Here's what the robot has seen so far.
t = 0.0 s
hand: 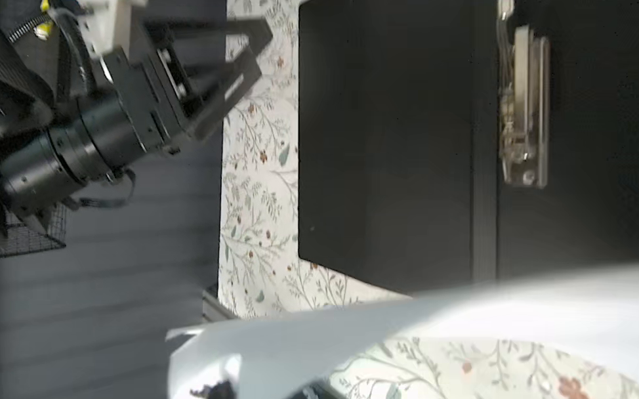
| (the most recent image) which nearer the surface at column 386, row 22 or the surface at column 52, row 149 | surface at column 52, row 149 |
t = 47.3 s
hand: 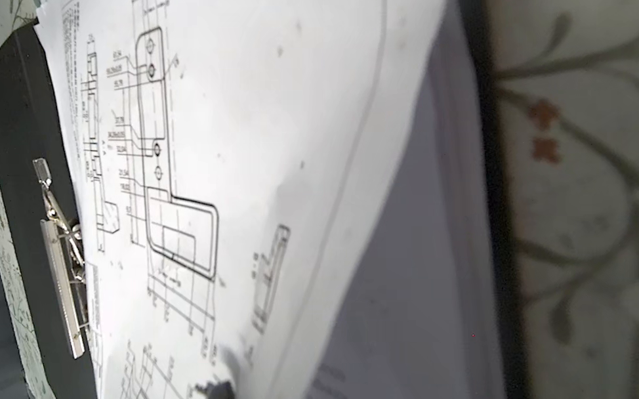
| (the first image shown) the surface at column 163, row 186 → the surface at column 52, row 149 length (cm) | 46.7 |
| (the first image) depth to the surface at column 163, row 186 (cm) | 71.9 |
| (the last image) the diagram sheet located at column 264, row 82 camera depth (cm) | 9.4 |
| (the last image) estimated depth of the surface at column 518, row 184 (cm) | 7.7 |
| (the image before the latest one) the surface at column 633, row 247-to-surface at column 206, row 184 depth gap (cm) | 45.5 |
